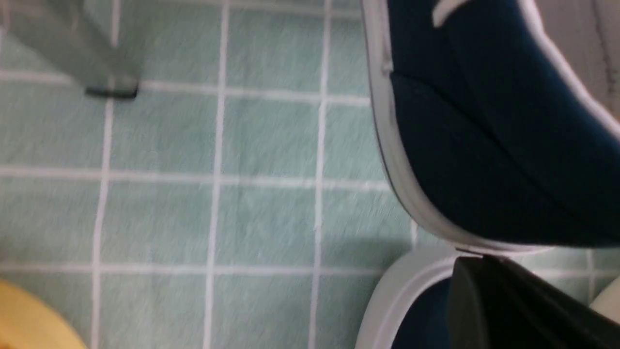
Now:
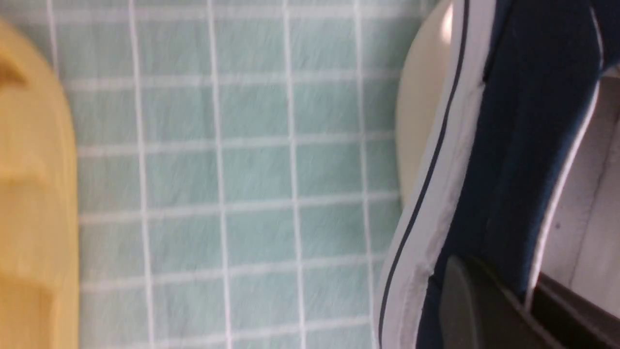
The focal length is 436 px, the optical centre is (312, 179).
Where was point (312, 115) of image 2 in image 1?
out of view
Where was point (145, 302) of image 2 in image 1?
out of view
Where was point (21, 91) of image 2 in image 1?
out of view
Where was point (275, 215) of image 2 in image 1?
out of view
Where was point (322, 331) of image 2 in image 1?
out of view
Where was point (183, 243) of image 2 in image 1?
out of view
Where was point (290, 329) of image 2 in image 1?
out of view
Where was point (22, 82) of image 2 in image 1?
out of view
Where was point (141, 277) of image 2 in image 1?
out of view
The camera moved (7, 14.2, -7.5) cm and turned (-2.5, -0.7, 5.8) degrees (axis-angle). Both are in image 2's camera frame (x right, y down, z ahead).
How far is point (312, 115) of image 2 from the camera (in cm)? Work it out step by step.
In image 1: out of view, so can't triangulate
Depth by eye ≈ 28.6 cm
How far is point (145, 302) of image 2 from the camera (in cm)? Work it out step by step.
In image 1: out of view, so can't triangulate
Depth by eye ≈ 27.5 cm
